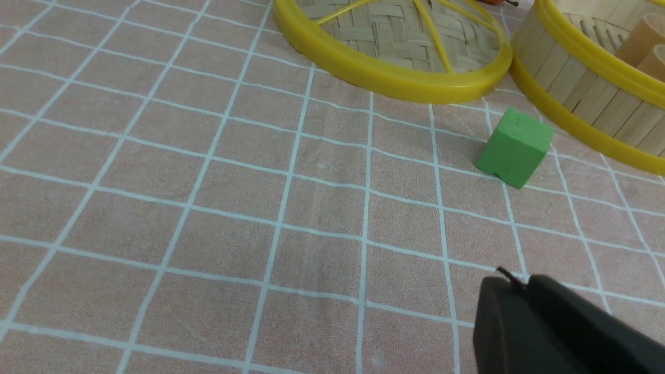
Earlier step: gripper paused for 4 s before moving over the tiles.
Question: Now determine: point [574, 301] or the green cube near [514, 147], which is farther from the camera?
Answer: green cube near [514, 147]

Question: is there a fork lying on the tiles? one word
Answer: No

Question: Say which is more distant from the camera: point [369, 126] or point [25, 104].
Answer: point [369, 126]

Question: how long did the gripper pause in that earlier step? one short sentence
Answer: The gripper paused for 4 s.

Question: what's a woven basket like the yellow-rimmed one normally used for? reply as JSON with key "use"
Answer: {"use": "holding or carrying items"}

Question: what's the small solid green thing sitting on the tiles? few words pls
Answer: a green cube

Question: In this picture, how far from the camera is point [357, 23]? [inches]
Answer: 15

